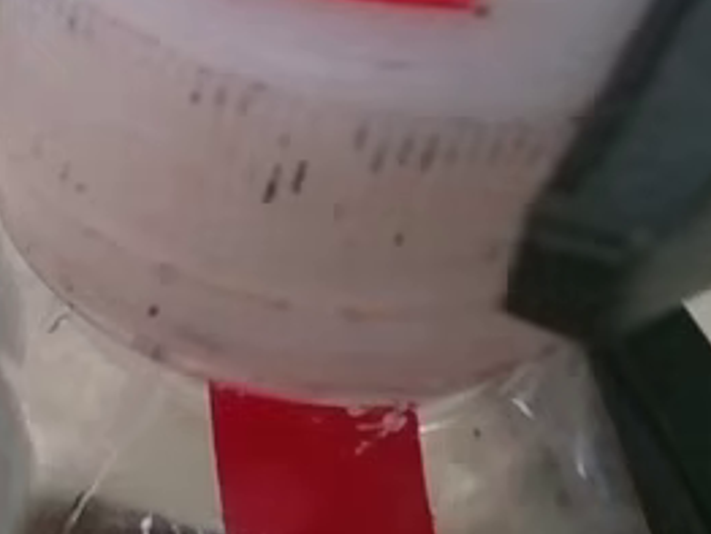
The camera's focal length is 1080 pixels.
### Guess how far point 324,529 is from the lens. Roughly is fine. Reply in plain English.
Point 324,529 sits 6 centimetres from the camera.

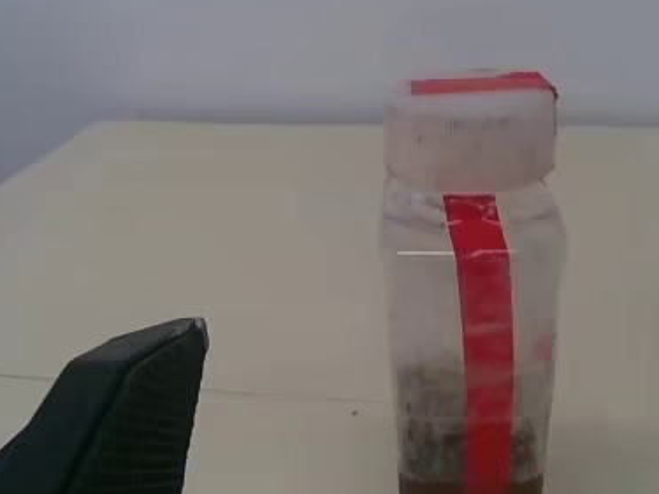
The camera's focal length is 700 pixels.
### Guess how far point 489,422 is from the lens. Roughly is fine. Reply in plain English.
Point 489,422 sits 17 centimetres from the camera.

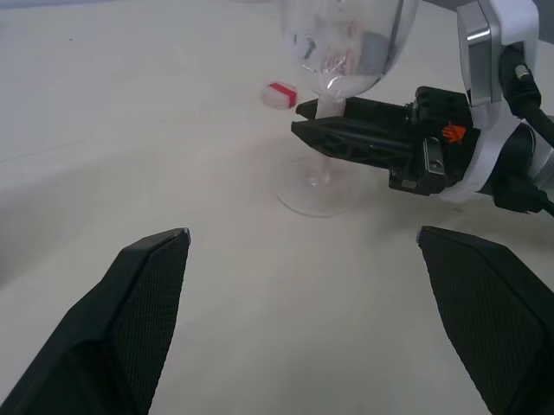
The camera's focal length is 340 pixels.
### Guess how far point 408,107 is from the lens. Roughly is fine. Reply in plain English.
Point 408,107 sits 21 centimetres from the camera.

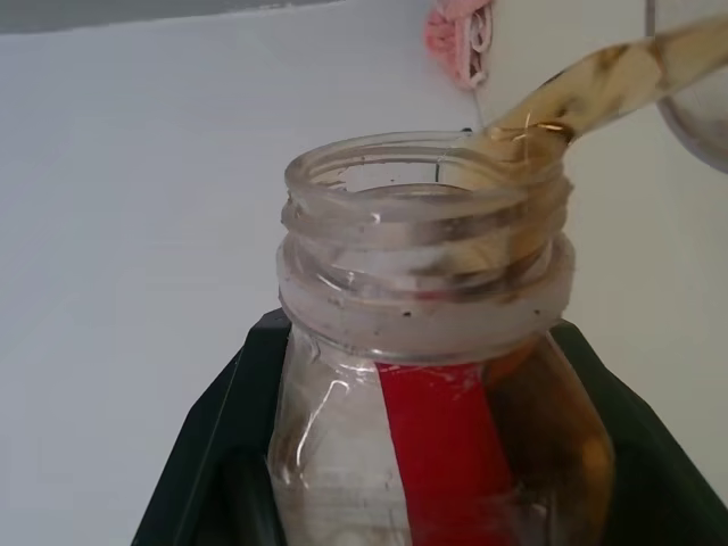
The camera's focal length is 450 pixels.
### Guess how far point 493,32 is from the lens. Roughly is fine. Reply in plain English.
Point 493,32 sits 59 centimetres from the camera.

